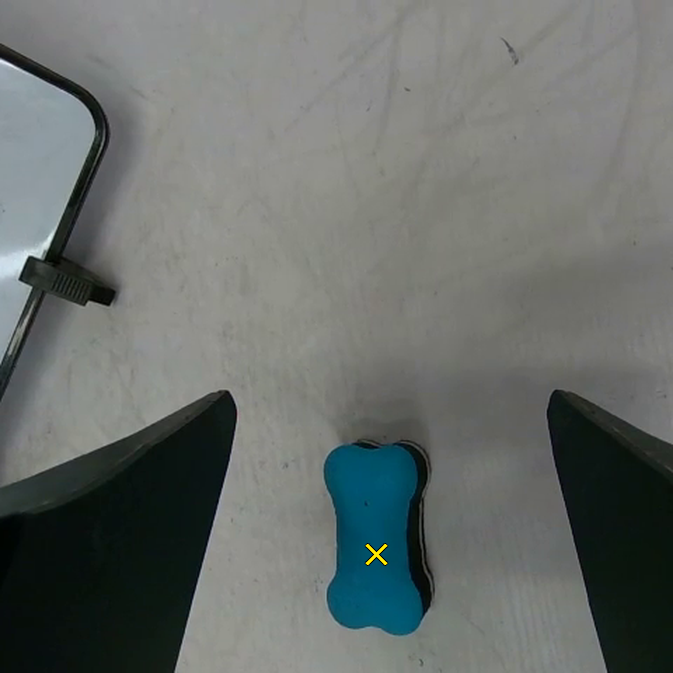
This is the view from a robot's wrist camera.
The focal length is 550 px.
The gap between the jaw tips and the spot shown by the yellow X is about 8.5 centimeters.
